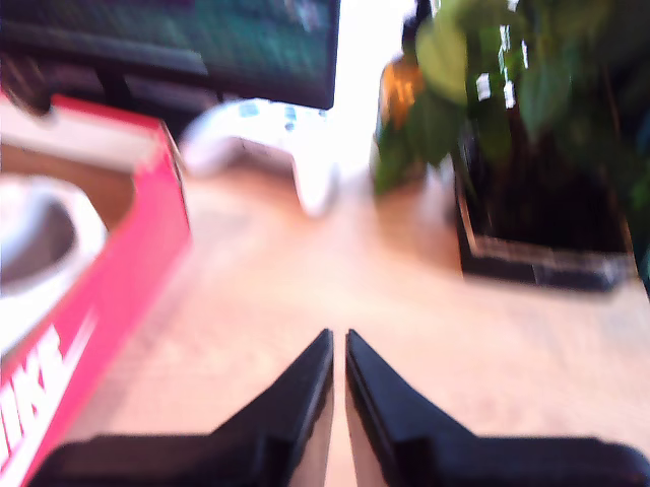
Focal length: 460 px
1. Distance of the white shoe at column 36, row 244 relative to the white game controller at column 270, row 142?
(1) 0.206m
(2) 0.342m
1
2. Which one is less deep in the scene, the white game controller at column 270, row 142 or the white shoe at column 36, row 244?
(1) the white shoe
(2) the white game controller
1
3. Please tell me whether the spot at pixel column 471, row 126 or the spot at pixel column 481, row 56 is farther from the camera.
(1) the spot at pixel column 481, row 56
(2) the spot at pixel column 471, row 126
2
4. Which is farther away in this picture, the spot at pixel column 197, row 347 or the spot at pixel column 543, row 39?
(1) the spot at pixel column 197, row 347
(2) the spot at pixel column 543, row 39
1
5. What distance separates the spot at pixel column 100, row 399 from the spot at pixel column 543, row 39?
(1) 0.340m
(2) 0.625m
1
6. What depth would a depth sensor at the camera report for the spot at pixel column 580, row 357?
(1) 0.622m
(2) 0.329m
2
